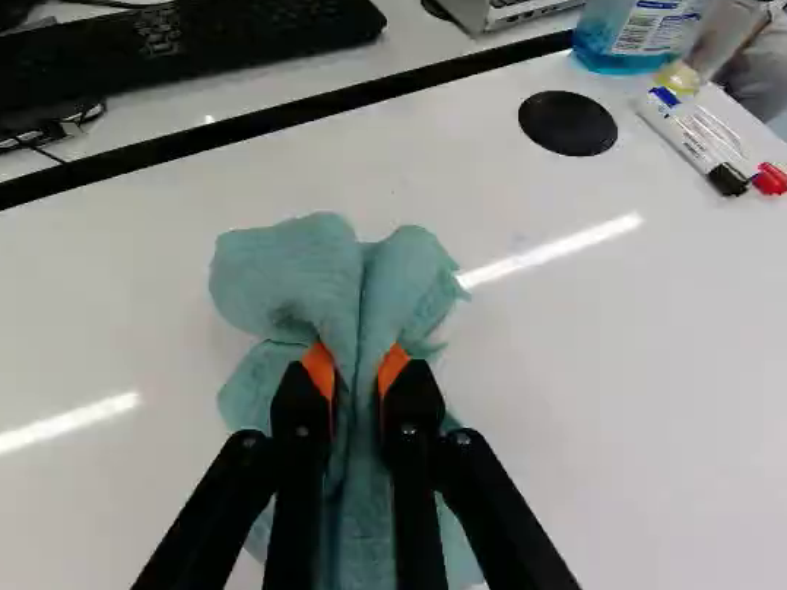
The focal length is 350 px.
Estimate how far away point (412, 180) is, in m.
0.297
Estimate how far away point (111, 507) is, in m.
0.190
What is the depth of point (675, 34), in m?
0.319
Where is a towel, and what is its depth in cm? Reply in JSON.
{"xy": [276, 279], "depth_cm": 15.0}
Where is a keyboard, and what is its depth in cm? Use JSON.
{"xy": [168, 51], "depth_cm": 32.2}
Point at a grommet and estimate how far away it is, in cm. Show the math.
Location: (570, 123)
Endpoints: (520, 124), (616, 124)
Size in the image = 616 - 520 = 96 px
Physical size: about 9.1 cm
Depth = focal length * physical size / size in the image = 350 * 9.1 / 96 = 33.2 cm
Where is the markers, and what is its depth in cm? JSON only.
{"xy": [694, 142], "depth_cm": 29.5}
